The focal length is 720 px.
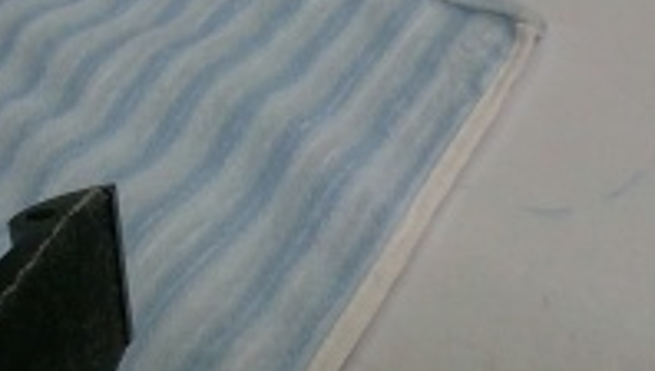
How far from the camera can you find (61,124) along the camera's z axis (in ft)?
0.740

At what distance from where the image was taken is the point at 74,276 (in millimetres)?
88

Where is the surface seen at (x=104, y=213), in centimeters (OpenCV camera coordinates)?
(-3.1, 0.4, 9.9)

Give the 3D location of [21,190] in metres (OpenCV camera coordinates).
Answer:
(-0.089, 0.001, 0.210)

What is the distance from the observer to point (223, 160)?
213 millimetres

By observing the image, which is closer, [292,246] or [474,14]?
[292,246]

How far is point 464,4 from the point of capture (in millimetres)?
251

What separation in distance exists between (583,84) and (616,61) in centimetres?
1.6

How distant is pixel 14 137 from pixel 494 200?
0.146 meters

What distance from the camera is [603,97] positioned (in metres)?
0.220

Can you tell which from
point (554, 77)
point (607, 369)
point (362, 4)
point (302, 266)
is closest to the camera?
point (607, 369)

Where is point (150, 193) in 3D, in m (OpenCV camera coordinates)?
(-0.051, 0.002, 0.207)

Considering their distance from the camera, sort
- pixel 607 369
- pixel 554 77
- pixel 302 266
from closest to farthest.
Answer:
pixel 607 369
pixel 302 266
pixel 554 77

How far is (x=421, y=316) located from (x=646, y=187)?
75mm

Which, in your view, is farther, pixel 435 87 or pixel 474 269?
pixel 435 87

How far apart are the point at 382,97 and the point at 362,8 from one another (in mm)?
44

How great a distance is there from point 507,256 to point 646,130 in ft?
0.207

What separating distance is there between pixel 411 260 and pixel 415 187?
24 mm

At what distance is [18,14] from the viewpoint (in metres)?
0.262

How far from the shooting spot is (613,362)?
16.7 cm

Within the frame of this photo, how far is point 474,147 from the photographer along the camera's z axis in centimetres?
21.0

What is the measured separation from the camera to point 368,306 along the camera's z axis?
0.591 feet

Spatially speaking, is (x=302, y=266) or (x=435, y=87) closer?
(x=302, y=266)
